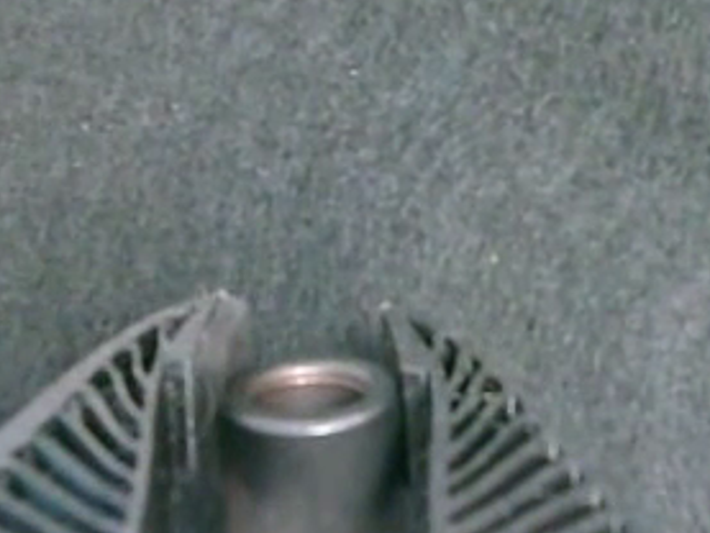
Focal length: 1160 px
(1) How much further from the camera does the spot at x=144, y=108 appear to be than the spot at x=80, y=465?
A) 0.13 m
B) 0.07 m
C) 0.03 m
Solution: B
(2) In this picture, how far from the camera is the spot at x=408, y=62?
A) 0.69 m
B) 0.16 m
C) 0.33 m
D) 1.44 m
Solution: B
(3) What is the Euclidean distance between the spot at x=80, y=465 and the spot at x=662, y=331?
A) 0.07 m
B) 0.10 m
C) 0.15 m
Solution: A
